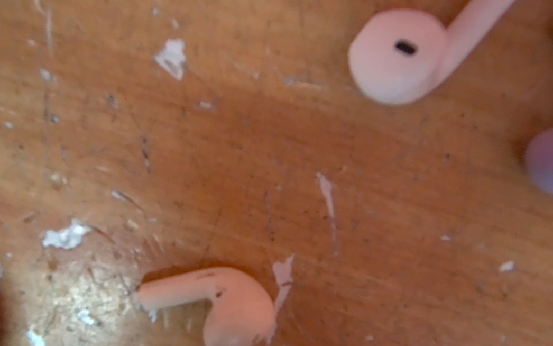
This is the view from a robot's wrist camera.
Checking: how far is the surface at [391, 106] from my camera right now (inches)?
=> about 3.3 inches
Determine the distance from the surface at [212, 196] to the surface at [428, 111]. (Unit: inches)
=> about 2.0 inches
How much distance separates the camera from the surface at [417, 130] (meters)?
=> about 0.086 meters
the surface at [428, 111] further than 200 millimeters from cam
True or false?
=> false
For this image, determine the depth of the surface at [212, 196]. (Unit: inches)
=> about 3.2 inches
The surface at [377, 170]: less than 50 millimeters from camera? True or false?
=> false
